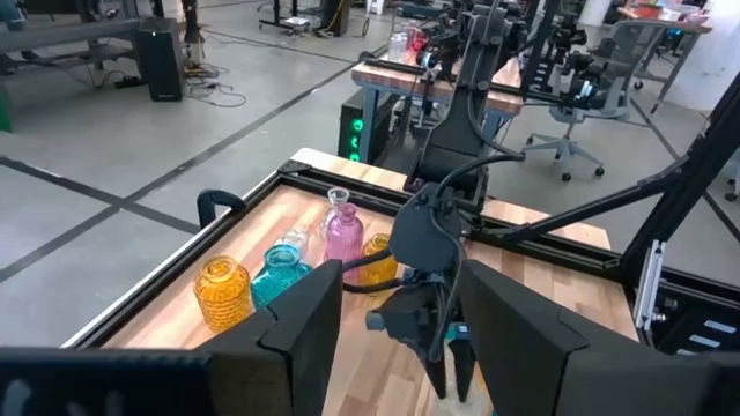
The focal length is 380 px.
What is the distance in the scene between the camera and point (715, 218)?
2.856 metres

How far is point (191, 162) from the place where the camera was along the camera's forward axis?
255.6 centimetres

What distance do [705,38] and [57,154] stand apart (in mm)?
6703

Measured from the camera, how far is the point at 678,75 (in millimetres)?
4844

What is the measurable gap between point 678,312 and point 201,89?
155.22 inches

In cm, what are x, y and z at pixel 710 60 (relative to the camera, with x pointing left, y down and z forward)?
(-413.3, -183.8, 453.4)

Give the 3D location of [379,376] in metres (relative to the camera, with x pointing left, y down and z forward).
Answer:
(-0.010, 0.222, 0.502)

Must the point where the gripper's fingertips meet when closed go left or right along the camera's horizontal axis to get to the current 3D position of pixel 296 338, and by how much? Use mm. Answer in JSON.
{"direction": "left", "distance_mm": 22}

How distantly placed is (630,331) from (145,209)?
2244 millimetres

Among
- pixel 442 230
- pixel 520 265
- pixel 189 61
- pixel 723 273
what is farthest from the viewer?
pixel 189 61

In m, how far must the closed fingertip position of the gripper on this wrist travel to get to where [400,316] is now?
0.254

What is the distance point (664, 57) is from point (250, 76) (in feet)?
18.443

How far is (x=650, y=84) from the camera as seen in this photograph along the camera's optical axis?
213.52 inches

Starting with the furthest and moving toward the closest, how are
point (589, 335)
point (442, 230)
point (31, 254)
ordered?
point (31, 254)
point (442, 230)
point (589, 335)

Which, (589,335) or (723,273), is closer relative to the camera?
(589,335)

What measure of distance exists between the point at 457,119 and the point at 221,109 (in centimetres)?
337.2

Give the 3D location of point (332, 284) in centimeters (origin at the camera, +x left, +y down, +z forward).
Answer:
(0.9, 1.7, 8.6)

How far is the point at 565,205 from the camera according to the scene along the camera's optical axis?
2.637 m

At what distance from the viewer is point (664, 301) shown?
699mm

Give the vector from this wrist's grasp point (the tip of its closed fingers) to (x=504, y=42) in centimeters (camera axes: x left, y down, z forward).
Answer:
(-14.7, -21.9, 33.1)

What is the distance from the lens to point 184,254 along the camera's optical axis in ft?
2.053

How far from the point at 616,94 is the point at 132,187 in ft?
11.044

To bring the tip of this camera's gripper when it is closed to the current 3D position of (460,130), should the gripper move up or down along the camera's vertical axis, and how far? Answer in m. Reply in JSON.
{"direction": "up", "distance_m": 0.107}

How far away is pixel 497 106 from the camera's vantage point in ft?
5.492

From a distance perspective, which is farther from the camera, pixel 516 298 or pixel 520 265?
pixel 520 265

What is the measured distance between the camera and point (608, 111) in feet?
9.330

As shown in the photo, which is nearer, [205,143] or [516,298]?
[516,298]
